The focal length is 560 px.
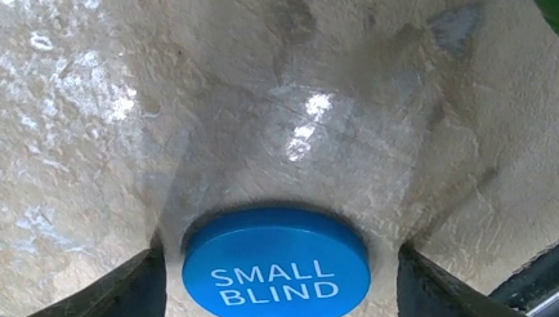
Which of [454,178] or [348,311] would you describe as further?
[348,311]

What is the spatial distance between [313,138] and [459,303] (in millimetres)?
44

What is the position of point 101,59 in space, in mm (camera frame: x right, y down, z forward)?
(-34, -19, 106)

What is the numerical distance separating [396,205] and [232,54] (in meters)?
0.056

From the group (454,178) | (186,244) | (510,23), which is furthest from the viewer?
(186,244)

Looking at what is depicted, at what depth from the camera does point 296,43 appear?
102mm

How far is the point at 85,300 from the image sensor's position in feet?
0.339

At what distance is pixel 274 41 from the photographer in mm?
102

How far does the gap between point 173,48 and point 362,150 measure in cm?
4.5

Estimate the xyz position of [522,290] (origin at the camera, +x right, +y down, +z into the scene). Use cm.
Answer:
(7.2, 3.9, 16.4)

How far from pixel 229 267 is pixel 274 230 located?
0.062 feet

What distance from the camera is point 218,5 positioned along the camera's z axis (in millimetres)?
97

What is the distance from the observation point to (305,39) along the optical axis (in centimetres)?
10.2

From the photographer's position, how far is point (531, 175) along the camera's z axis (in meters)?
0.125

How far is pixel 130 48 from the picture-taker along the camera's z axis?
0.104 metres

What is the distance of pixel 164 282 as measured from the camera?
143mm

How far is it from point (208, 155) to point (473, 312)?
6.3 centimetres

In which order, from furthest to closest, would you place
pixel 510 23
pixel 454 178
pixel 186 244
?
pixel 186 244 > pixel 454 178 > pixel 510 23

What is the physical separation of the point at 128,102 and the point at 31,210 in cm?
4.7

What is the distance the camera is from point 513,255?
146 millimetres

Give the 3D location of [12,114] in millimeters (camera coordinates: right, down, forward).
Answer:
(-55, -9, 116)

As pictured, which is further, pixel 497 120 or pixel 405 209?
pixel 405 209

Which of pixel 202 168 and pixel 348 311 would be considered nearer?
pixel 202 168
